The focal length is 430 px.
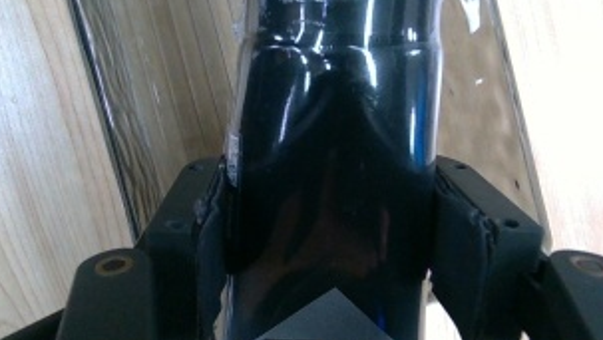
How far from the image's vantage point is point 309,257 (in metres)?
0.080

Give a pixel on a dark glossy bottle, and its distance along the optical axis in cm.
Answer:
(333, 124), 7.8 cm

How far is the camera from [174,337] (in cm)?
7.3

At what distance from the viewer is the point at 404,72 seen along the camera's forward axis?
79 mm

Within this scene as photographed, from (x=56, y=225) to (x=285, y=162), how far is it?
18.2 centimetres

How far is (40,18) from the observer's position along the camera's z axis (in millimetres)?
207

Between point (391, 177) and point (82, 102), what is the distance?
0.610 ft

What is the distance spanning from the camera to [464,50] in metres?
0.196

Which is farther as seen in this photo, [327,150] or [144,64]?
[144,64]

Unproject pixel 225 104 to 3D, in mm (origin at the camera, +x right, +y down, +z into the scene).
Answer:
(-40, -34, 224)

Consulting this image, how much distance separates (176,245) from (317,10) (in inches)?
1.85

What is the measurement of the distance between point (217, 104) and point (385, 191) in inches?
6.26

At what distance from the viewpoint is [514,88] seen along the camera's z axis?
0.251m

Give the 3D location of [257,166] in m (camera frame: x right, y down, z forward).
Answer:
(-0.008, -0.001, 0.081)

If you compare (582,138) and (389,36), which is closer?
(389,36)

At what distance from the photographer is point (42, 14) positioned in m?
0.207

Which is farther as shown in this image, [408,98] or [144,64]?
[144,64]

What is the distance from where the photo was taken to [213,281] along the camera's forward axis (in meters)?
0.079
